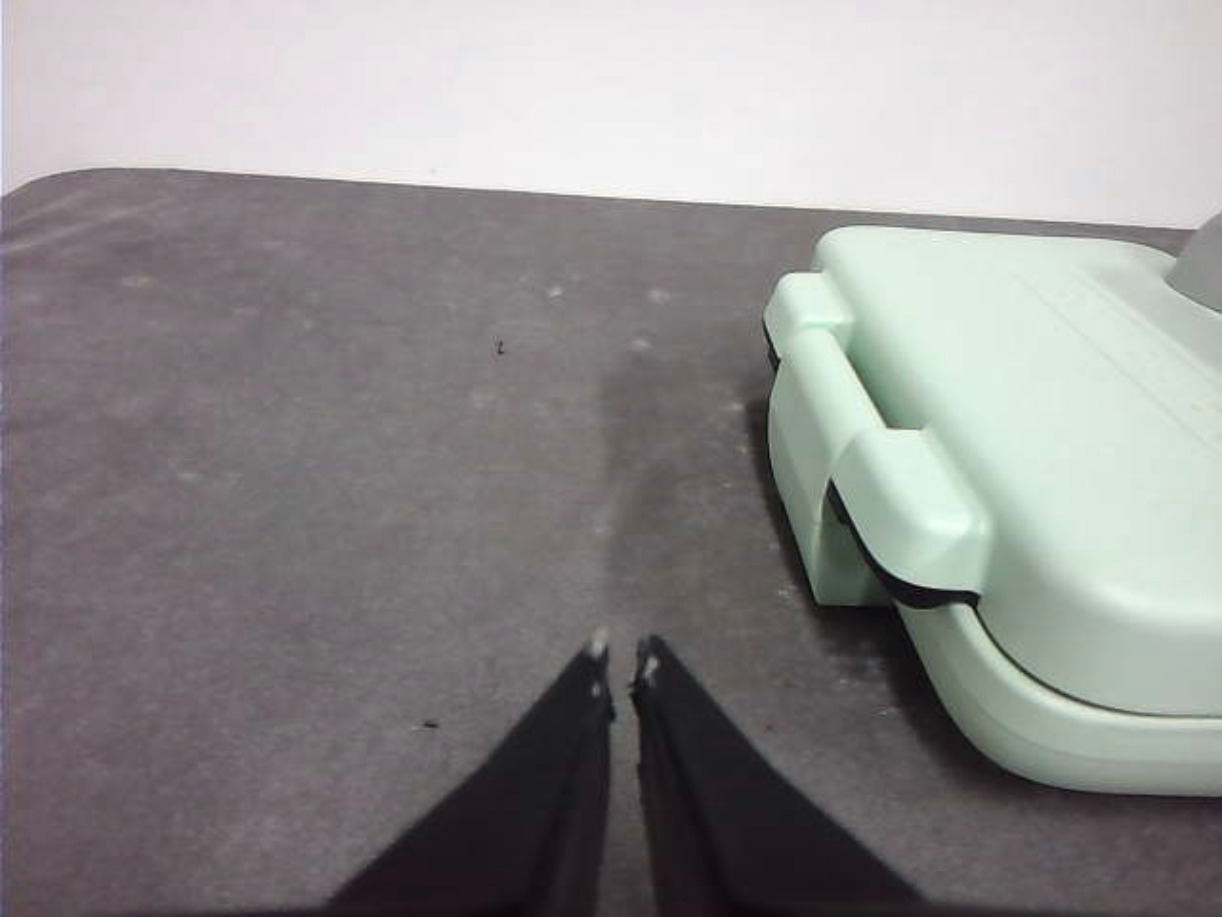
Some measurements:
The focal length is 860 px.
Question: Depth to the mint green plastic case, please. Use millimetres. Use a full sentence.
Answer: Seen from the camera, the mint green plastic case lies at a depth of 239 mm.

